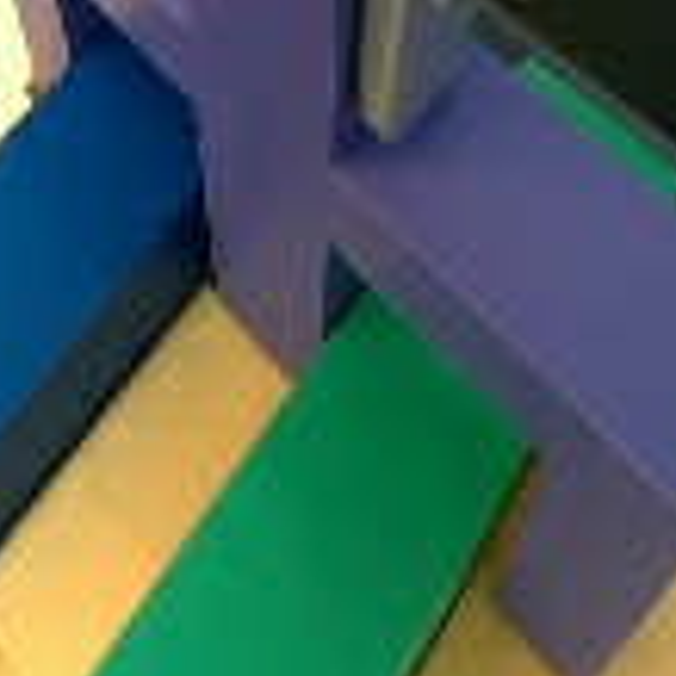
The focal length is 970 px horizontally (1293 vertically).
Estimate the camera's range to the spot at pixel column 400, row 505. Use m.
0.170 meters
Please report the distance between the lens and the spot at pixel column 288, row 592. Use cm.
16.4 centimeters
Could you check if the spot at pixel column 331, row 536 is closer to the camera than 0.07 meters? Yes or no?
no
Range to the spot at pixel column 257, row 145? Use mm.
156 millimeters
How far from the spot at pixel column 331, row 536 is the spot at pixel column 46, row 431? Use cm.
5.9 centimeters
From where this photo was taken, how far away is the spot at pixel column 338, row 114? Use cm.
13.6 centimeters
